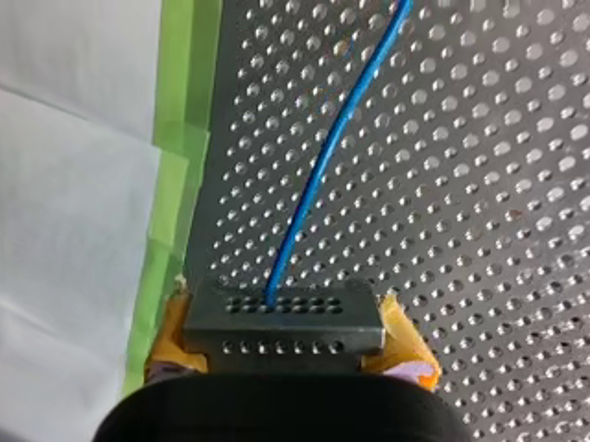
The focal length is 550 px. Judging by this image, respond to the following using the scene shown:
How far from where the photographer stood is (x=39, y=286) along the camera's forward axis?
0.57 metres

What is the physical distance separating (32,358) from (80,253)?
6.30 inches

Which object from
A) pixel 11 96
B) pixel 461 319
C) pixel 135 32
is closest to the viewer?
pixel 461 319

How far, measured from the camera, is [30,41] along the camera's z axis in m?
0.48

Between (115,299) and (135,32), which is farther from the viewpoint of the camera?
(115,299)

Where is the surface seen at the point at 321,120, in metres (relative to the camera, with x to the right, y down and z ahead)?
(0.019, -0.073, 0.404)

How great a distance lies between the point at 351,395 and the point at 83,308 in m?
0.52

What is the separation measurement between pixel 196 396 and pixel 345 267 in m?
0.35

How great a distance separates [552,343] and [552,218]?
0.09 metres

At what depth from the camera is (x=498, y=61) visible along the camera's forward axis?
355 mm

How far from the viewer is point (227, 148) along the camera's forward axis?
437 mm

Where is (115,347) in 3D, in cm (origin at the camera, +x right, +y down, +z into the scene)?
(-17.8, 12.5, 54.3)

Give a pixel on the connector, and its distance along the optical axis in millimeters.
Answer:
[284, 319], 114 millimeters

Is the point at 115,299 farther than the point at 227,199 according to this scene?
Yes

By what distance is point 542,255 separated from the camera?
0.38 m

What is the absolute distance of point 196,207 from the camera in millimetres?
462

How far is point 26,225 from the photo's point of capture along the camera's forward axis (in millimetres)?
556

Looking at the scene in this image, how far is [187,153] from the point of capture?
45.1 centimetres

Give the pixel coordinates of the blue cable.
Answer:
(325, 155)
